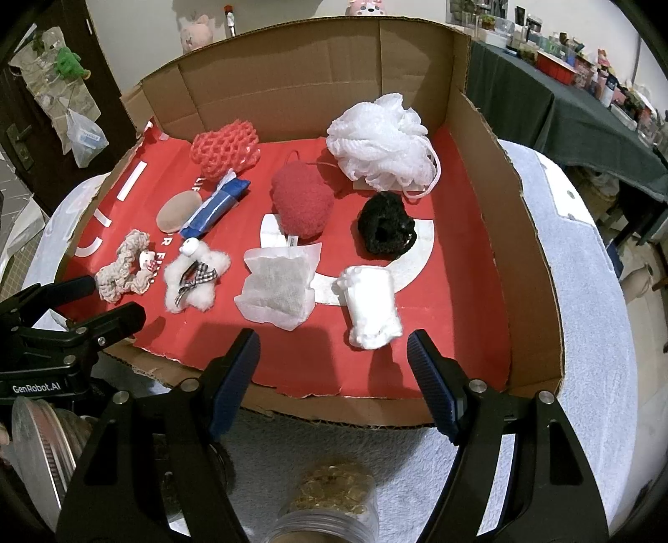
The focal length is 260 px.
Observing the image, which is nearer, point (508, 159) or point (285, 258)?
point (508, 159)

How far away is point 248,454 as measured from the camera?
11.8 cm

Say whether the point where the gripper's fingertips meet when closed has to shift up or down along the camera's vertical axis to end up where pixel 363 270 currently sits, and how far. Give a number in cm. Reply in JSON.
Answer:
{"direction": "up", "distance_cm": 3.5}

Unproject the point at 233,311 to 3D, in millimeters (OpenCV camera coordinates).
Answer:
(-65, 30, 160)

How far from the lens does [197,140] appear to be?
7.48 inches

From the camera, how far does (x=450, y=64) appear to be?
15.5 centimetres

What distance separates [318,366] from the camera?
0.138 meters

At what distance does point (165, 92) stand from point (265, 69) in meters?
0.129

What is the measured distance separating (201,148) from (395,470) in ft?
0.903

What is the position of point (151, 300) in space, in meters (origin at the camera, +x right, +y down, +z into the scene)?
(-0.145, 0.027, 0.171)

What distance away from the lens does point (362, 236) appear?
0.555 ft

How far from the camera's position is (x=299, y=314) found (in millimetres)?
148

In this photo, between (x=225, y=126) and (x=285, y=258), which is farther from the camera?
(x=225, y=126)

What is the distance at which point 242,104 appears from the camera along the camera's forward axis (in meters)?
0.216

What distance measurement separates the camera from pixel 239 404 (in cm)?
7.9

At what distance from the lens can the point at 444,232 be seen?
6.96 inches

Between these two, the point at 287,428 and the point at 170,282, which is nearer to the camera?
the point at 287,428

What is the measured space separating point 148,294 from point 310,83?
237mm

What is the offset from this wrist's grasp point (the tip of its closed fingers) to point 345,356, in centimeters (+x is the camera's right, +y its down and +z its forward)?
(0.7, 1.4, 1.1)

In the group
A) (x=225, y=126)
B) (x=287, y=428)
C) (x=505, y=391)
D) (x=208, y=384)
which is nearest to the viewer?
(x=208, y=384)

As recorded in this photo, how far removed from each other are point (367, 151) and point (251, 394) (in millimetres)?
167

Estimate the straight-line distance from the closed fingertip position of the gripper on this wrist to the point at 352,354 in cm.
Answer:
2.0

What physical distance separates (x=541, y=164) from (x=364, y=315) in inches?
11.54

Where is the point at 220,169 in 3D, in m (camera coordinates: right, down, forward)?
(-0.101, -0.089, 0.208)

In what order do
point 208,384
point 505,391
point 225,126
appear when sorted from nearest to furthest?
point 208,384
point 505,391
point 225,126

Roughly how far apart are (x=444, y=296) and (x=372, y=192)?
0.339 feet

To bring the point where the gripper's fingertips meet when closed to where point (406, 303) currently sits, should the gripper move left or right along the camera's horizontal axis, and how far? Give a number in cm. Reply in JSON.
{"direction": "right", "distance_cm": 4.5}
